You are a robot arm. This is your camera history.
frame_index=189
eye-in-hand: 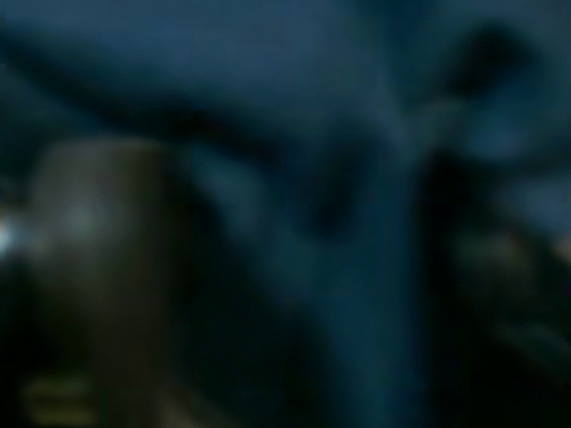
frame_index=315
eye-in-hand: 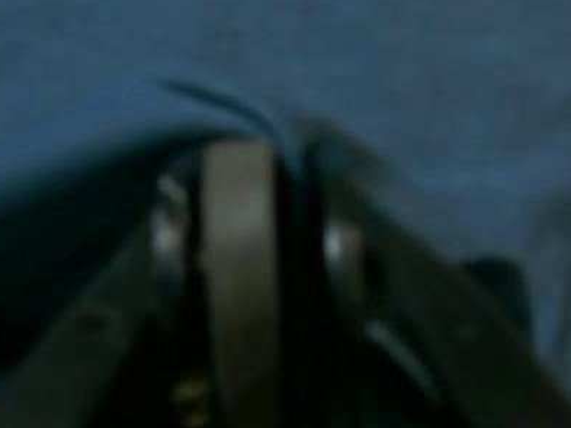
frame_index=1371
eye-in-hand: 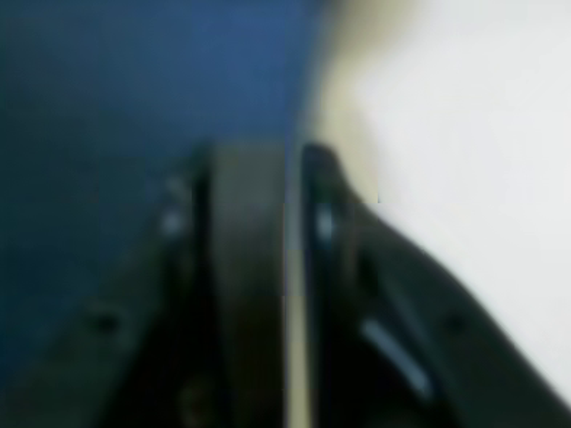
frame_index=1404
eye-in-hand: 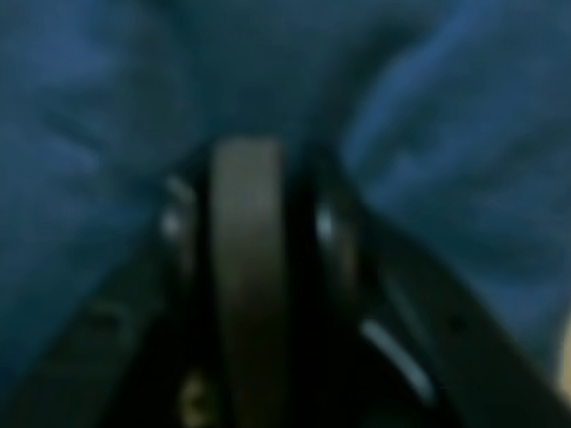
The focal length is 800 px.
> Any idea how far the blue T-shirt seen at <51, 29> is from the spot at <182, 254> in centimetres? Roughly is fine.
Around 5 centimetres.
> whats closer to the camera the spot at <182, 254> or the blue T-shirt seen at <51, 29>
The spot at <182, 254>.
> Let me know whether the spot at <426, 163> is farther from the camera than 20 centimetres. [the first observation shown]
No.
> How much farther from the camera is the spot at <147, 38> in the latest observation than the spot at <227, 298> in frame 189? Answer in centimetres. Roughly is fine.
3 centimetres.
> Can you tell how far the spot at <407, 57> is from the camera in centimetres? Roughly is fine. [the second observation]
Around 20 centimetres.
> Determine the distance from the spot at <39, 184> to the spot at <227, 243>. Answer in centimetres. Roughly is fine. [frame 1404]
Around 4 centimetres.
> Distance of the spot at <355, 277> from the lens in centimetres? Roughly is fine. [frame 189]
Around 10 centimetres.
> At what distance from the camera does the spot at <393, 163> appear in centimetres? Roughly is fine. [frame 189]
Around 10 centimetres.
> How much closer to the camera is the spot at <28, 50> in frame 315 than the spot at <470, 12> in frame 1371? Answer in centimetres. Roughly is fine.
4 centimetres.
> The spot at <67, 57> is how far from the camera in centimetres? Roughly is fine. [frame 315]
Around 19 centimetres.
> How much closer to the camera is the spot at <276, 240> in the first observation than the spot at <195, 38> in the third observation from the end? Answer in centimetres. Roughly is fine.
10 centimetres.
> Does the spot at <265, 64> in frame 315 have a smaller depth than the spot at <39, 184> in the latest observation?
No.
